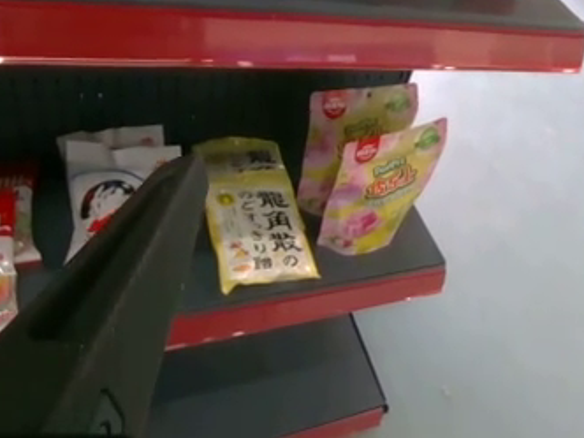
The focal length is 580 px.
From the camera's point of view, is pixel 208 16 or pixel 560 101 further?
pixel 560 101

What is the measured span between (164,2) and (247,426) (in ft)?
2.888

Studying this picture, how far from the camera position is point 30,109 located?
822mm

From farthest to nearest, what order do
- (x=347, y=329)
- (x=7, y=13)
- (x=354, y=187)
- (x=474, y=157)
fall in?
(x=474, y=157) → (x=347, y=329) → (x=354, y=187) → (x=7, y=13)

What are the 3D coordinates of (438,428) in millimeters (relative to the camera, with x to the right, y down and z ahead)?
(333, 474, 1289)

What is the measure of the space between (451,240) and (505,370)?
40.8 cm

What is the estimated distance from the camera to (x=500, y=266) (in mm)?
1621

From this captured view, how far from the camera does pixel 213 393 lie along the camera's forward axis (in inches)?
44.56

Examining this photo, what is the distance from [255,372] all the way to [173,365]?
0.509 ft

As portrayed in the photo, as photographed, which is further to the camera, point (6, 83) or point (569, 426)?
point (569, 426)

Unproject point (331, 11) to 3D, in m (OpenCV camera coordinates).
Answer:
(0.031, -0.162, 0.444)

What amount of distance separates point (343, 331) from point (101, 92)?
2.273 feet

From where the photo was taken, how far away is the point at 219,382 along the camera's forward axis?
1.143 metres

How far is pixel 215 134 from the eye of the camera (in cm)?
94.3

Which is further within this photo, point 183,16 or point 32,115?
point 32,115

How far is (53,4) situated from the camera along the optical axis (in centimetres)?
38.6

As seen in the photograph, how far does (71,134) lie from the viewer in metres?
0.821

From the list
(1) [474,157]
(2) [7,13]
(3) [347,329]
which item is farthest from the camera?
(1) [474,157]

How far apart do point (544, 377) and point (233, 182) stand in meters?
1.019

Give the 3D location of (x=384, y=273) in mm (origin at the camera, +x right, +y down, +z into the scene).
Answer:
(138, 81, 847)

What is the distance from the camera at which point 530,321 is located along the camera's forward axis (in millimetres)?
1515

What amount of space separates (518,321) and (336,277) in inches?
35.32

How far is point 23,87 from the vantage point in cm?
80.0
